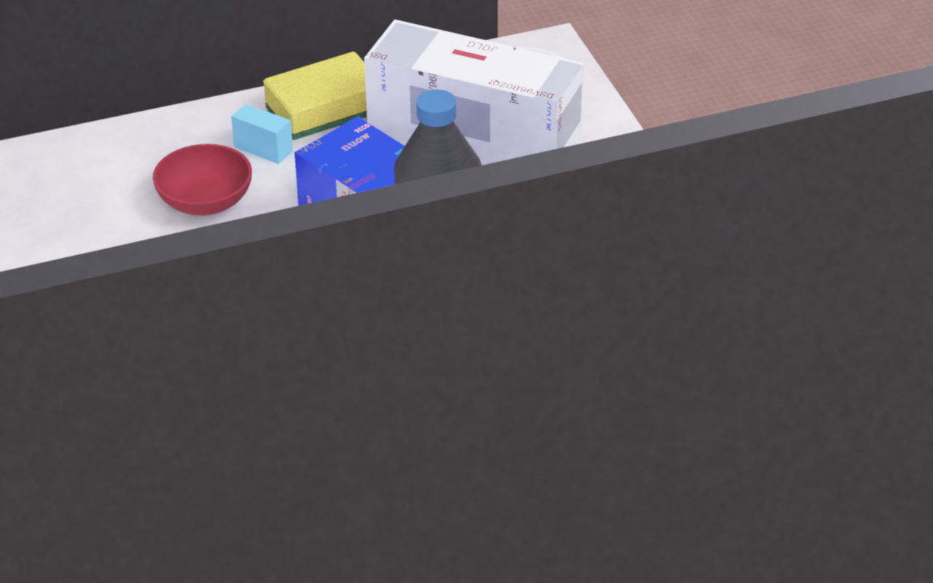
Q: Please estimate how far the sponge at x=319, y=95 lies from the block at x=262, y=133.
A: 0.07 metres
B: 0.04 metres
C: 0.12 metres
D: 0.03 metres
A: A
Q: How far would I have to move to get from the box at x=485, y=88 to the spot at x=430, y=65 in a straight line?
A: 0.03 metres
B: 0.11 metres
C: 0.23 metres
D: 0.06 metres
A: D
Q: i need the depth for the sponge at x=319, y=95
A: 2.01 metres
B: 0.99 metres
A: A
